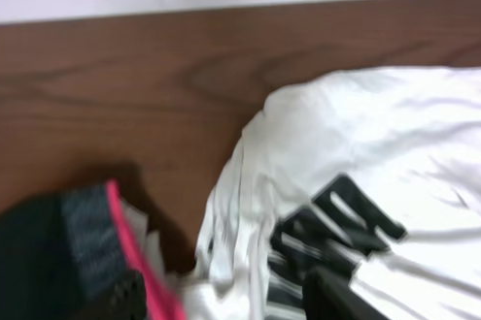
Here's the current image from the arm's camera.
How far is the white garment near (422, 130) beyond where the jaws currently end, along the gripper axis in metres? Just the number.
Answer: 0.25
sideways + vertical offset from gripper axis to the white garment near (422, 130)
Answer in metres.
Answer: right: 0.21 and down: 0.03
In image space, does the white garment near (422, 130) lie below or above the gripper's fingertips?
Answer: above
